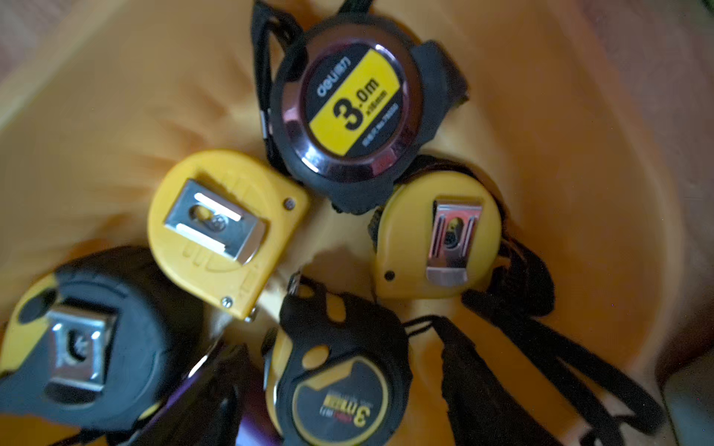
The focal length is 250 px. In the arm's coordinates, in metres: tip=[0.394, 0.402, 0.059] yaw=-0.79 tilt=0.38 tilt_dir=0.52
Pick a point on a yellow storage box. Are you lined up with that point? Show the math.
Yellow storage box: pixel (115, 115)
Spot straight below the gripper: (351, 358)
Error right in the picture ~ -0.082 m
Error up in the picture ~ 0.084 m
Picture right, in the arm's axes = (cos(yaw), sin(yaw)) = (cos(-0.79), sin(-0.79)) = (0.704, -0.710)
Picture up, in the arm's axes = (-sin(yaw), cos(yaw)) = (0.710, 0.704)
Move = error right * picture right + error up * picture up = -0.082 * (0.704, -0.710) + 0.084 * (0.710, 0.704) = (0.002, 0.117) m
New position = tip + move = (0.394, 0.402) + (0.002, 0.117) = (0.396, 0.519) m
Distance to move = sqrt(0.002**2 + 0.117**2) = 0.117 m
Lined up (within 0.02 m)? 0.117 >= 0.02, so no
